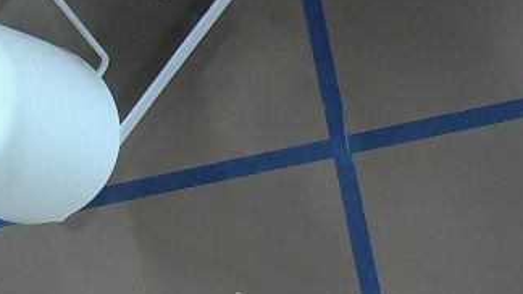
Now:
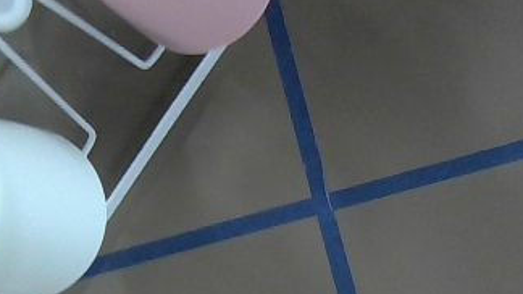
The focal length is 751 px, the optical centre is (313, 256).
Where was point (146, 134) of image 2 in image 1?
[161, 63]
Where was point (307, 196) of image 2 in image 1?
[325, 137]
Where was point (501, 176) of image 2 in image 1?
out of view
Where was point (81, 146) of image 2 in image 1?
[95, 67]
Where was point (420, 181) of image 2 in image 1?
[442, 129]
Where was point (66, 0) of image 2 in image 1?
out of view
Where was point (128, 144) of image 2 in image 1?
[141, 72]
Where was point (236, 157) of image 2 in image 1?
[253, 93]
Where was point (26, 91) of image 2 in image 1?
[39, 9]
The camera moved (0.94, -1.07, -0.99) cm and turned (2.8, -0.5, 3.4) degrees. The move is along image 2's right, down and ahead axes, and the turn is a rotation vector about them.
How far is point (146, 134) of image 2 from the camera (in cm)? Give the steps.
Same point in image 1: (161, 63)
Lens distortion: small
Corrected for the turn = (161, 63) rotated by (-2.8, 0.5, -3.4) degrees = (159, 111)
Disparity in y = 111 - 134 = -23 px
Pixels from centre = 111 - 256 = -145 px
Depth = (focal length × move down - pixels from centre × move ahead) / disparity = (751 × (-1.07) - (-145) × (-0.99)) / (-23) = (-803.57 - 143.55) / (-23) = -947.12 / (-23) = 41.2 cm
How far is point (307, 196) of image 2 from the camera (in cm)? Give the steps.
Same point in image 1: (325, 137)
Lens distortion: small
Corrected for the turn = (325, 137) rotated by (-2.8, 0.5, -3.4) degrees = (326, 174)
Disparity in y = 174 - 196 = -22 px
Pixels from centre = 174 - 256 = -82 px
Depth = (focal length × move down - pixels from centre × move ahead) / disparity = (751 × (-1.07) - (-82) × (-0.99)) / (-22) = (-803.57 - 81.18) / (-22) = -884.75 / (-22) = 40.2 cm
